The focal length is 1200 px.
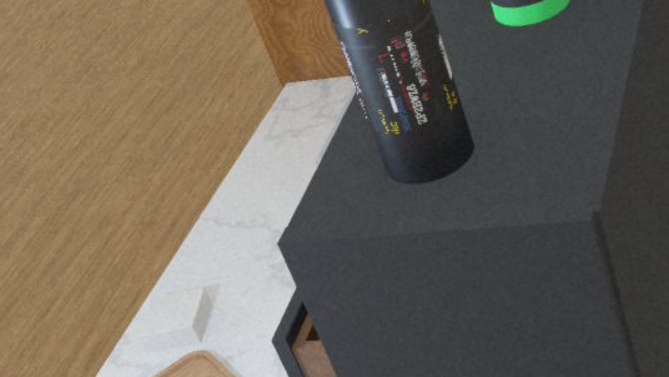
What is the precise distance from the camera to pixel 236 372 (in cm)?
139.3

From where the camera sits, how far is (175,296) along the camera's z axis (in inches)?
59.34

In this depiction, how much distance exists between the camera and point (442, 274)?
0.733m

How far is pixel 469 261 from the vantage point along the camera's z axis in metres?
0.720

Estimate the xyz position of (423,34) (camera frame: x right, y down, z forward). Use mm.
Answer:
(53, -91, 714)

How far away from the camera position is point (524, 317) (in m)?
0.735

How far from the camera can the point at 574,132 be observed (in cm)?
75.2

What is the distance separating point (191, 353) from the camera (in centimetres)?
143.2

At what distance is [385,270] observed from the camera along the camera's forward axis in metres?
0.745

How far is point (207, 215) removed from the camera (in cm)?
170.1
